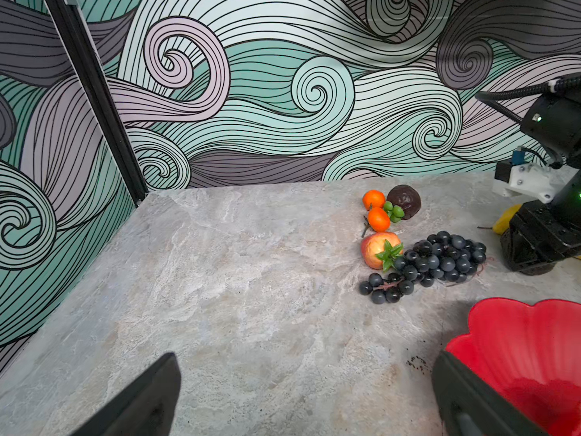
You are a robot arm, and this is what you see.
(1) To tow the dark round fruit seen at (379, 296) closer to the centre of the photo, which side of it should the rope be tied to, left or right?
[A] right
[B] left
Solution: [B]
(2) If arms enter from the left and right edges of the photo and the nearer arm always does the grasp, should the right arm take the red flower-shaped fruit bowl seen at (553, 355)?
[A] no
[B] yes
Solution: [B]
